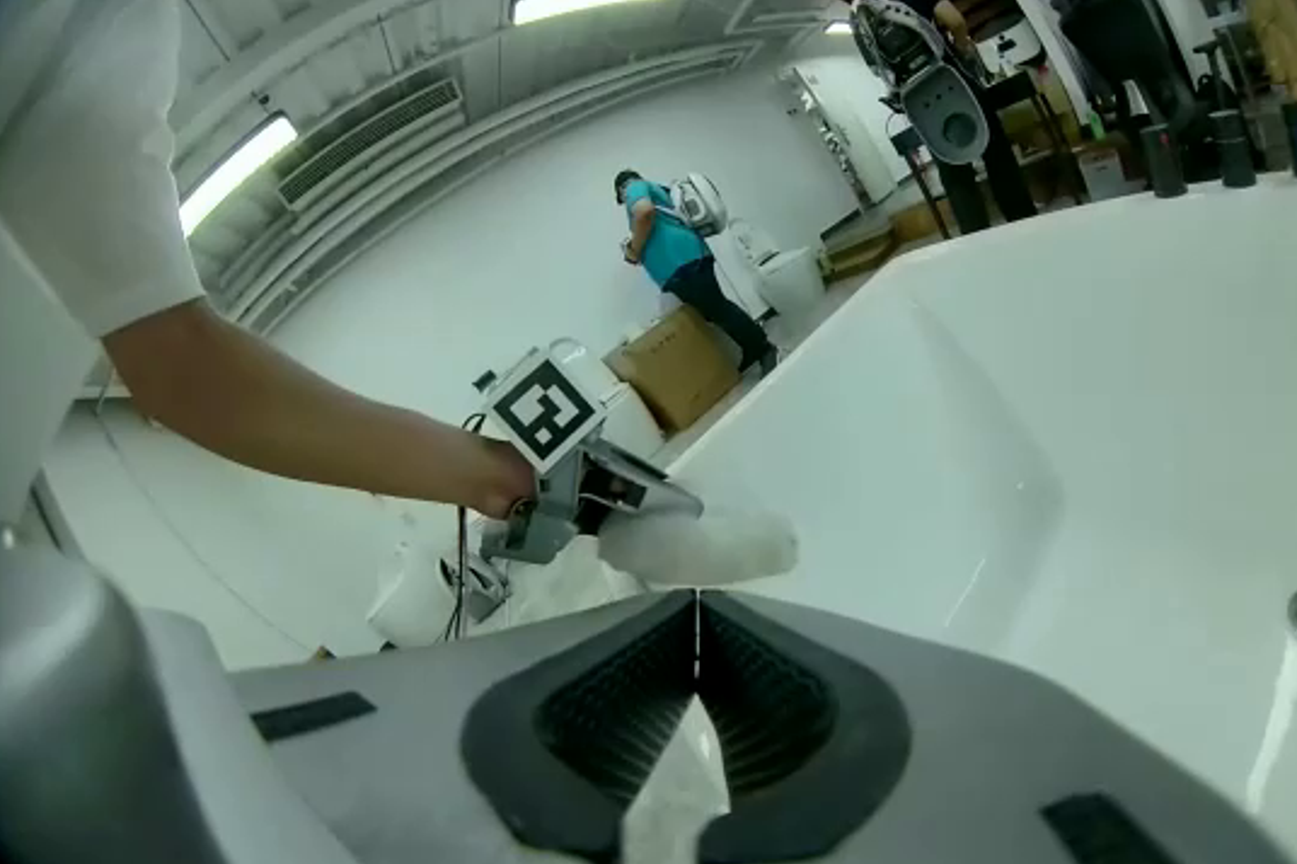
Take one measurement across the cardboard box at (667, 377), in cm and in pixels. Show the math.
Real span ~ 59.4 cm
Edge pixels: (640, 396), (718, 344)
Apparent span = sqrt((718 - 640)**2 + (396 - 344)**2) = 94 px
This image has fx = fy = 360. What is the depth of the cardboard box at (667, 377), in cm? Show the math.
Distance from the camera = focal length * real span / apparent span = 360 * 59.4 / 94 = 227.5 cm
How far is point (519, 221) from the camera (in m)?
2.372
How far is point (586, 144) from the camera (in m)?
2.524
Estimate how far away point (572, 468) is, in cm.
24.6
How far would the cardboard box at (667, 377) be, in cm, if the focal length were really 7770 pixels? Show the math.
Distance from the camera = focal length * real span / apparent span = 7770 * 59.4 / 94 = 4910.0 cm
